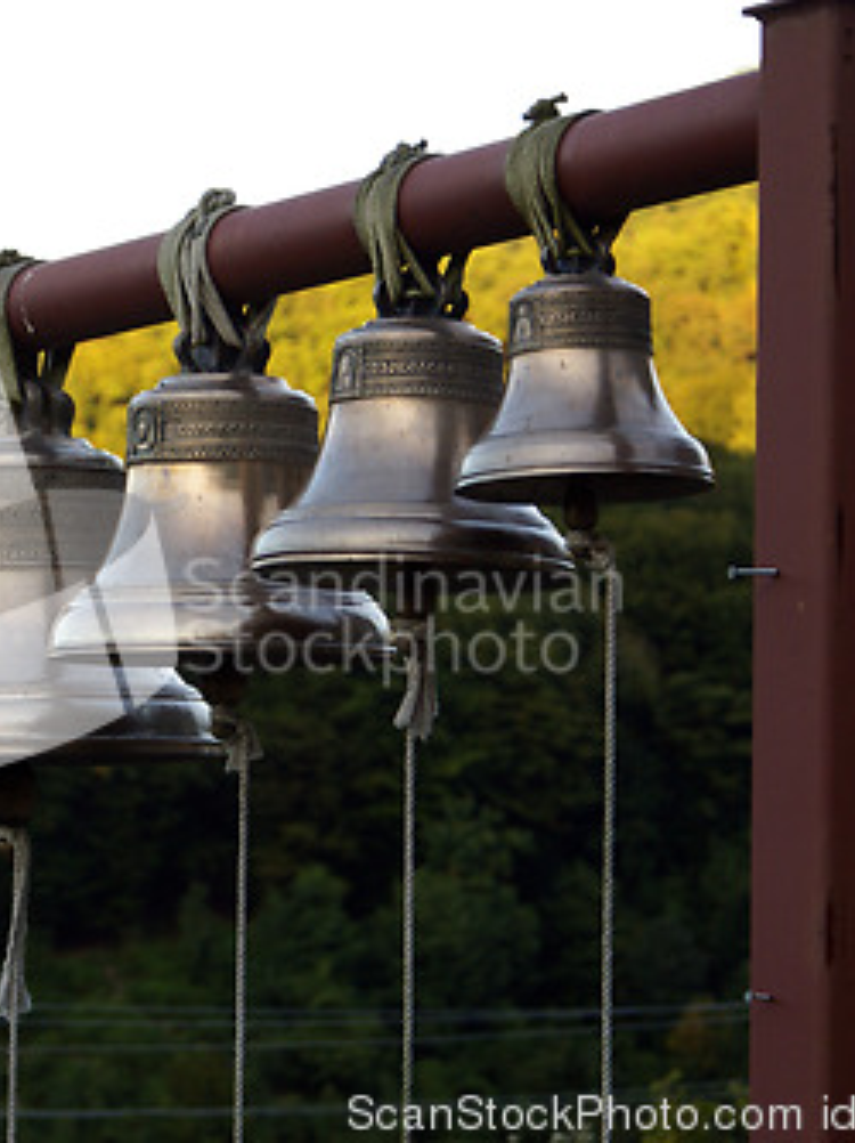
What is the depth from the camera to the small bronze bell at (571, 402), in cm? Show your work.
Edge pixels: (459, 472), (714, 472)
Physical span across the view ~ 24.1 cm
Span in pixels = 714 - 459 = 255 px
Focal length ~ 5520 px
Distance from the camera = focal length * physical span / span in pixels = 5520 * 24.1 / 255 = 521.7 cm
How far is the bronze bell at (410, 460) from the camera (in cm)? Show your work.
Edge pixels: (252, 556), (570, 556)
Physical span across the view ~ 31.8 cm
Span in pixels = 570 - 252 = 318 px
Distance from the camera = focal length * physical span / span in pixels = 5520 * 31.8 / 318 = 552.0 cm
